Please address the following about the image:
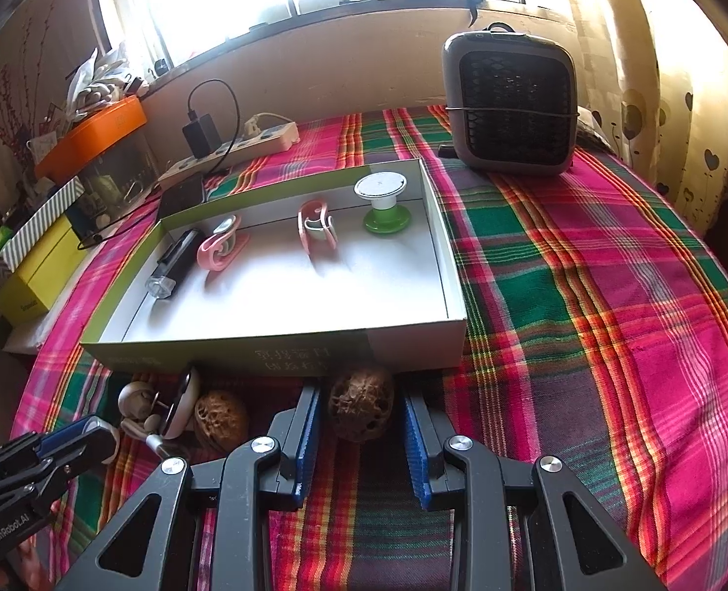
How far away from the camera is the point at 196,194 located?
1.066ft

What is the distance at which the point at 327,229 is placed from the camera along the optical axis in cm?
19.2

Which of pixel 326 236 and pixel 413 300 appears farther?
pixel 326 236

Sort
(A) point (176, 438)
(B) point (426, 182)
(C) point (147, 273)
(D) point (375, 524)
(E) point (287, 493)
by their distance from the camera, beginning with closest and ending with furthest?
(E) point (287, 493) < (D) point (375, 524) < (A) point (176, 438) < (B) point (426, 182) < (C) point (147, 273)

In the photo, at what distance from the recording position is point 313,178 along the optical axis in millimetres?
214

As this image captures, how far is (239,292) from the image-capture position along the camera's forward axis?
0.192 meters

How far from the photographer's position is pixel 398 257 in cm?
18.4

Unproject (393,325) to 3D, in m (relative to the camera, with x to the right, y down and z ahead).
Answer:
(0.011, 0.011, 0.108)

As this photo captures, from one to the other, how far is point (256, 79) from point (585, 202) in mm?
559

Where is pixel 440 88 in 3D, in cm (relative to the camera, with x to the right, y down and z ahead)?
(14.1, -37.8, 44.7)

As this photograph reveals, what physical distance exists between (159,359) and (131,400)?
0.030 metres

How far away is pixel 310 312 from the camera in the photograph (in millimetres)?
168

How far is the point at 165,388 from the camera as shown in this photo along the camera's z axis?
0.148m

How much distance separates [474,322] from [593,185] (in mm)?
219

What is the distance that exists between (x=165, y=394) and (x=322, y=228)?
0.478 ft

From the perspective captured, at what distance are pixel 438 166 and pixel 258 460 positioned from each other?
274 mm

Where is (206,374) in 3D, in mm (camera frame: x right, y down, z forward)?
(-85, 42, 144)

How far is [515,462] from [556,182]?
0.834 ft

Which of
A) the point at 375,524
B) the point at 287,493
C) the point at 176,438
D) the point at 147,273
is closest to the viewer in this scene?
the point at 287,493

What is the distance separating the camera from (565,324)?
0.132m

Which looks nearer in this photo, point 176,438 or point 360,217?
point 176,438

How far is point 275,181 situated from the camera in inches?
12.16

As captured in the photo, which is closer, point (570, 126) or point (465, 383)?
point (465, 383)
